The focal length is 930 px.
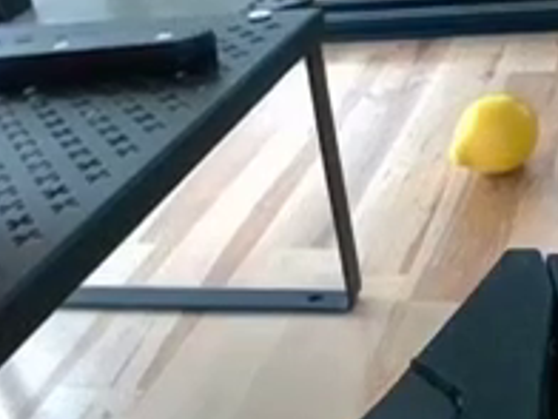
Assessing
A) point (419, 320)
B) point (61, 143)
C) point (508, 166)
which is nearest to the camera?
point (61, 143)

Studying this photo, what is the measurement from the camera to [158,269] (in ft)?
1.640

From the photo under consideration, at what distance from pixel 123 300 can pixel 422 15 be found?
40.0 cm

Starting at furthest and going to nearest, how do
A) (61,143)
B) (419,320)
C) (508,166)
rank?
(508,166) > (419,320) > (61,143)

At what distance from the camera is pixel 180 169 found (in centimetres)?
28.4

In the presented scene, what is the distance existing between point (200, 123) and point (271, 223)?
0.226 metres

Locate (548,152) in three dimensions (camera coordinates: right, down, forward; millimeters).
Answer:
(158, -33, 523)

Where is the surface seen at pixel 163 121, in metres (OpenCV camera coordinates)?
(-0.034, -0.028, 0.299)

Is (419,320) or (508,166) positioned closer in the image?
(419,320)

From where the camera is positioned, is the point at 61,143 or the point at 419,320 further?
the point at 419,320

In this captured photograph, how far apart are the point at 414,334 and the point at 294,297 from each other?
0.067 meters

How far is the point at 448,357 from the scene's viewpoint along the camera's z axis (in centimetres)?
7.7

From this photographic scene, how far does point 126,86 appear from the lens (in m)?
0.334

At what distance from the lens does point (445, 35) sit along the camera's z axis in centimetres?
74.7

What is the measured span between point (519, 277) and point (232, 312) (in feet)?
1.176

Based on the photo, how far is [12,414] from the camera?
0.419 metres

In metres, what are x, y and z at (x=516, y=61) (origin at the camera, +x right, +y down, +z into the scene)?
(0.177, -0.110, 0.666)

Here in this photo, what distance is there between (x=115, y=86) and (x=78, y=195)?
0.276ft

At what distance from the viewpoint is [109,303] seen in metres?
0.477

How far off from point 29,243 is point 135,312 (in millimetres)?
230

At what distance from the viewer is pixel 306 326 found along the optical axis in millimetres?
425

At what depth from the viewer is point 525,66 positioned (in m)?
0.650
